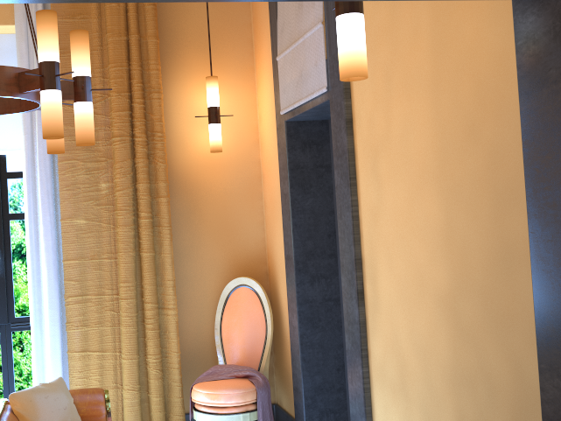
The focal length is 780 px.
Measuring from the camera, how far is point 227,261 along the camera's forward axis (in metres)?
5.63

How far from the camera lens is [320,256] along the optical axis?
497cm

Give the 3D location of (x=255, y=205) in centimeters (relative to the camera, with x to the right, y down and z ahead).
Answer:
(-19, -4, 570)

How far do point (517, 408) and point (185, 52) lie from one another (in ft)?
12.3

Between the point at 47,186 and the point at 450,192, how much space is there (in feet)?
10.2

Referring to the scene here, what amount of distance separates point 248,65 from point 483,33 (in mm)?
3191

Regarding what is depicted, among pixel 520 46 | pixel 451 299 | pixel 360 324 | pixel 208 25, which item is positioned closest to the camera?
pixel 520 46

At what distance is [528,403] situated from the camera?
101 inches

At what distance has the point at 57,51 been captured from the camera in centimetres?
317

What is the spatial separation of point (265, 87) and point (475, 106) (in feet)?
9.40

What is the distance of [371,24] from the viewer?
3.61m

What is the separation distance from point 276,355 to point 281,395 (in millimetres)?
276

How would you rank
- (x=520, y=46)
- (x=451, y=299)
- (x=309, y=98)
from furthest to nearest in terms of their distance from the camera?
(x=309, y=98) → (x=451, y=299) → (x=520, y=46)

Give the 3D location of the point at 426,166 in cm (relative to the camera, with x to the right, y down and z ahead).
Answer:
(58, -18, 316)

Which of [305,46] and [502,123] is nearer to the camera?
[502,123]

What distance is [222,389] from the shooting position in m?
4.92

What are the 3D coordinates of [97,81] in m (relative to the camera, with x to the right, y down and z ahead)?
(-1.26, -0.89, 5.26)

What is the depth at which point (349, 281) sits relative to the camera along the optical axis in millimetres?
3977

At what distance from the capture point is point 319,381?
4.95 metres

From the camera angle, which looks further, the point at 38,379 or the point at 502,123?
the point at 38,379

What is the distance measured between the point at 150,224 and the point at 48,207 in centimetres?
69

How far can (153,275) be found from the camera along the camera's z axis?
5.27 metres

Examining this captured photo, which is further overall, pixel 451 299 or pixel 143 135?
pixel 143 135
